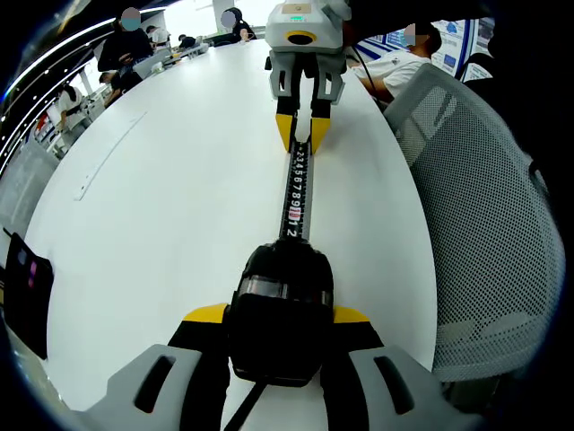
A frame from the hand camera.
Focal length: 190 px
1. please estimate depth for the spot at pixel (x=240, y=176)
(Unit: inches) Just the number.
8.5
2. Please report the distance between the lens and the spot at pixel (x=225, y=292). (Unit: inches) Just the number.
5.9
3. Please tell me the depth of the spot at pixel (x=161, y=81) as seen from the camera. (Unit: inches) Just the number.
21.9
